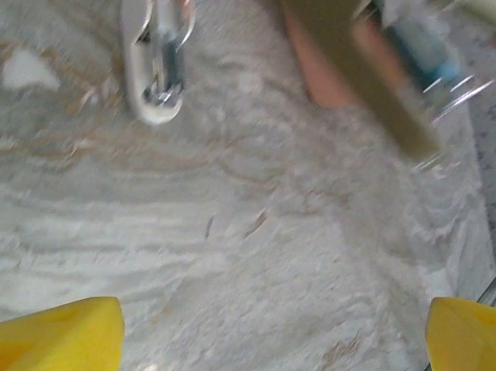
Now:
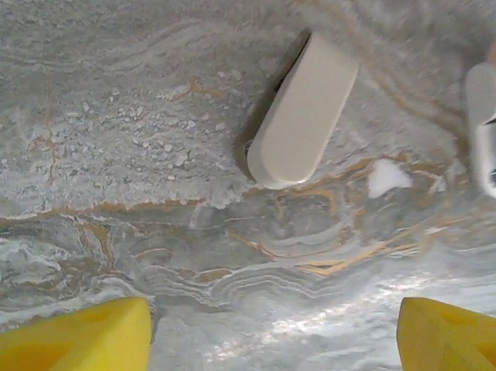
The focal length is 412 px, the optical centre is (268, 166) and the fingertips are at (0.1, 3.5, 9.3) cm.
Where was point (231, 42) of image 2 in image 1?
out of view
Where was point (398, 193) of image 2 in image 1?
[42, 92]
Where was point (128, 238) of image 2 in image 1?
out of view
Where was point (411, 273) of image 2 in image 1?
[53, 188]
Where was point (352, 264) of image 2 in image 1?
out of view
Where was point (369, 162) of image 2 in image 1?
[8, 46]
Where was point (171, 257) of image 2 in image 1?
out of view
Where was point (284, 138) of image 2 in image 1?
out of view
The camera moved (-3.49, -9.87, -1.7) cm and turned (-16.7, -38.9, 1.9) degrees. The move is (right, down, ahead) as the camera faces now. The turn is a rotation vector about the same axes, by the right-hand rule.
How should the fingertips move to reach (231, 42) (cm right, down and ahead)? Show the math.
In image 1: out of view, so can't triangulate
Estimated depth: about 17.9 cm
Right of the camera = (x - centre x) * depth / focal length = (231 - 268) * 17.9 / 412 = -1.6 cm
Down from the camera = (y - centre y) * depth / focal length = (42 - 166) * 17.9 / 412 = -5.4 cm
Offset = (right, down, depth) - fingertips = (-1.6, -5.4, 17.9) - (0.1, 3.5, 9.3) = (-1.7, -8.9, 8.6) cm
Between the fingers? no
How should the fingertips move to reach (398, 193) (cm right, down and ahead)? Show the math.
In image 1: (42, 92)
Lens distortion: small
Without the rotation = (42, 92) rotated by (16.7, 38.9, -1.9) degrees = (333, -27)
Disparity in y = -27 - 193 = -220 px
Pixels from centre = -27 - 166 = -193 px
Depth = (focal length * move down - pixels from centre * move ahead) / disparity = (412 * (-9.87) - (-193) * (-1.7)) / (-220) = (-4066.44 - 328.1) / (-220) = -4394.54 / (-220) = 20.0 cm
Right of the camera = (x - centre x) * depth / focal length = (398 - 268) * 20.0 / 412 = 6.3 cm
Down from the camera = (y - centre y) * depth / focal length = (193 - 166) * 20.0 / 412 = 1.3 cm
Offset = (right, down, depth) - fingertips = (6.3, 1.3, 20.0) - (0.1, 3.5, 9.3) = (6.2, -2.2, 10.7) cm
Between the fingers? no
